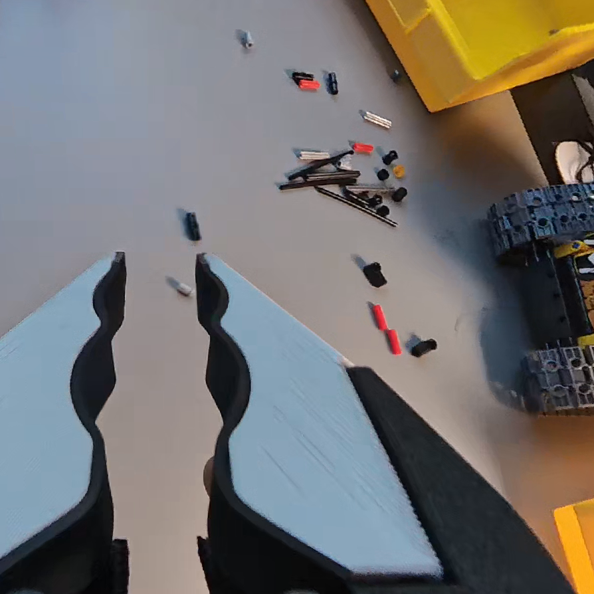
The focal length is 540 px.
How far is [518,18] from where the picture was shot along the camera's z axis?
600 millimetres

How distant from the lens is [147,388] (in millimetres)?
249

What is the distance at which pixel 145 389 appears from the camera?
0.25 m

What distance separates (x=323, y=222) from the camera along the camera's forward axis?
1.172ft

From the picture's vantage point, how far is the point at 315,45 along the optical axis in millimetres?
411

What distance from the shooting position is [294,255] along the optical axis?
33.5 centimetres

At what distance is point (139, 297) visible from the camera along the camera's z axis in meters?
0.26

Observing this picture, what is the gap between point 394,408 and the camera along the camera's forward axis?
0.09 meters
